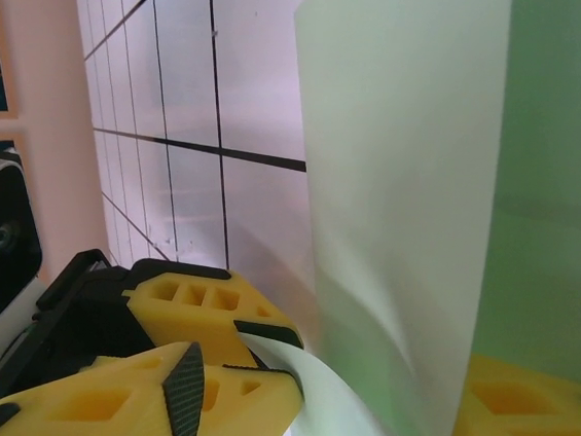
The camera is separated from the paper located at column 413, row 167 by 4.1 inches.
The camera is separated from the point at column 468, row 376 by 2.8 inches.
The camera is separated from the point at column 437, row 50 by 3.6 inches.
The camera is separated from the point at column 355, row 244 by 5.1 inches.
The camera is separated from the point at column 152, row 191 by 13.8 inches.
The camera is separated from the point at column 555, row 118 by 2.9 inches.
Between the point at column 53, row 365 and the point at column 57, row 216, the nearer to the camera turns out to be the point at column 53, row 365.
